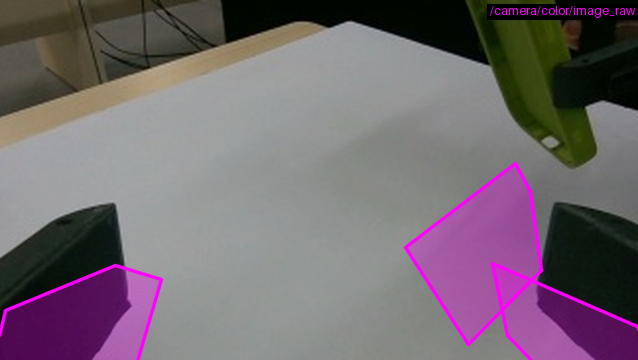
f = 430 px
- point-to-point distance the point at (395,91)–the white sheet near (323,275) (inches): 11.0
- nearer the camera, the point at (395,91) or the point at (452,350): point at (452,350)
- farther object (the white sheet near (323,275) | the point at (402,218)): point at (402,218)
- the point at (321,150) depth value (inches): 15.0
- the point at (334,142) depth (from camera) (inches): 15.5
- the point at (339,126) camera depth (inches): 16.4
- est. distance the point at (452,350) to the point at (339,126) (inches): 9.3
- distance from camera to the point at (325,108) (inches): 17.4
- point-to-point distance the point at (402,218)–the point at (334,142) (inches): 4.3
